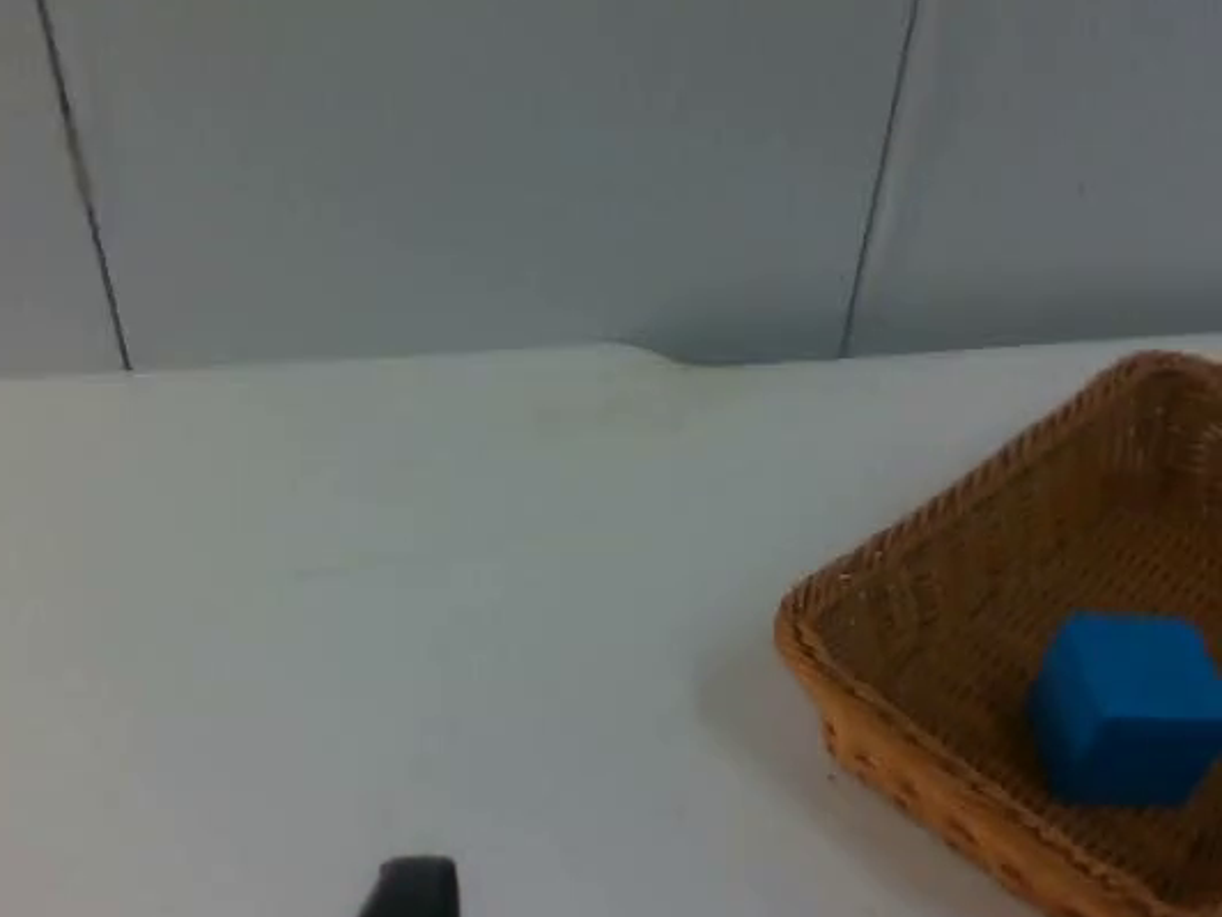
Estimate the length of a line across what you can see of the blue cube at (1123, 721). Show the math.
Actual size: about 7.2 cm
Edges: (1123, 614), (1123, 805)
Size in pixels = 805 - 614 = 191 px
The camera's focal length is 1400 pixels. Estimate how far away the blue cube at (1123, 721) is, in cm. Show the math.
Depth = focal length * actual size / size in pixels = 1400 * 7.2 / 191 = 52.8 cm
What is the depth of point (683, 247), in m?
0.749
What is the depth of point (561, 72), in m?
0.673
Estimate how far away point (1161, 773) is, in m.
0.524
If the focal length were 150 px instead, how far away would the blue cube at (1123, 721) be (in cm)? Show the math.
Depth = focal length * actual size / size in pixels = 150 * 7.2 / 191 = 5.7 cm
